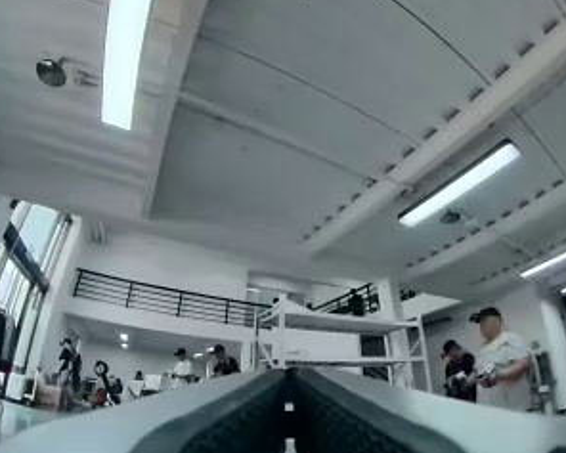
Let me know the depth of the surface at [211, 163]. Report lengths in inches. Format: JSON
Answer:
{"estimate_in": 98.3}
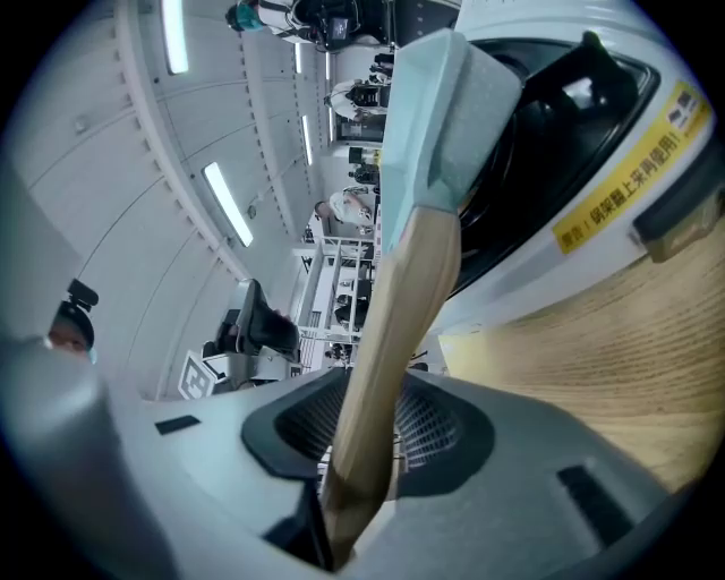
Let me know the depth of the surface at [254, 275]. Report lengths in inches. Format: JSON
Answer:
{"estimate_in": 114.9}
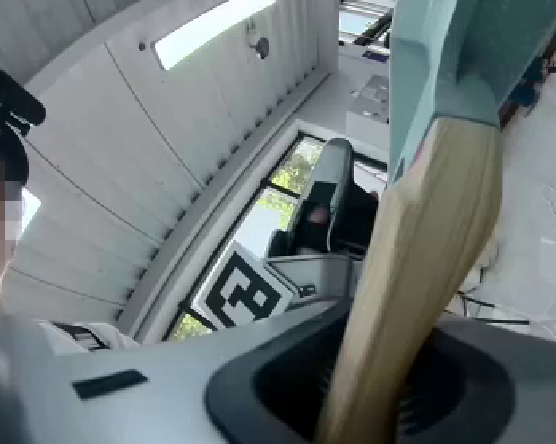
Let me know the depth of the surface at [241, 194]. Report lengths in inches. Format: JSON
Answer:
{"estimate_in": 117.7}
